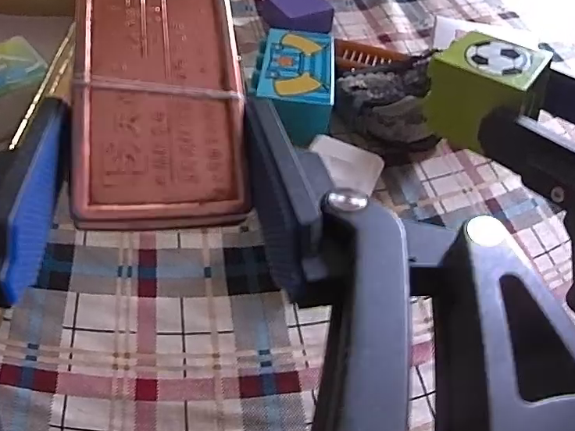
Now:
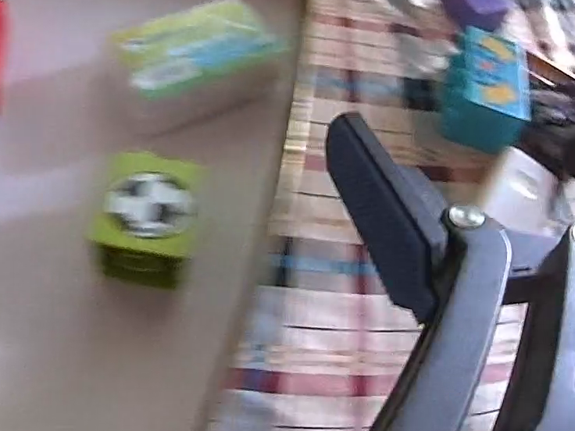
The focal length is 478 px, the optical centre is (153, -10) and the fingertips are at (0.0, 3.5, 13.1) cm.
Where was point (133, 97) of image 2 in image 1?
out of view
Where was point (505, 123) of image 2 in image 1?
[313, 112]
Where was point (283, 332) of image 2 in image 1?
[61, 333]
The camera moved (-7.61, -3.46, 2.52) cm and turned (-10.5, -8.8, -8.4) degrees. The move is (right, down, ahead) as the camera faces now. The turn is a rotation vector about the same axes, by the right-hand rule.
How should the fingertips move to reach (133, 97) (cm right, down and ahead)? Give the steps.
Same point in image 1: out of view, so can't triangulate
Depth by eye: about 19.2 cm
Right of the camera = (x - centre x) * depth / focal length = (133 - 153) * 19.2 / 478 = -0.8 cm
Down from the camera = (y - centre y) * depth / focal length = (97 - (-10)) * 19.2 / 478 = 4.3 cm
From the fingertips = (right, down, depth) - fingertips = (-0.8, 4.3, 19.2) - (0.0, 3.5, 13.1) = (-0.8, 0.8, 6.1) cm
Between the fingers? no
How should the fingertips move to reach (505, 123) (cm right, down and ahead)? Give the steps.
Same point in image 1: (313, 112)
Lens distortion: too large to triangulate
Depth by eye: about 18.6 cm
Right of the camera: about 17.8 cm
Down from the camera: about 6.8 cm
From the fingertips = (right, down, depth) - fingertips = (17.8, 6.8, 18.6) - (0.0, 3.5, 13.1) = (17.8, 3.3, 5.5) cm
Between the fingers? no
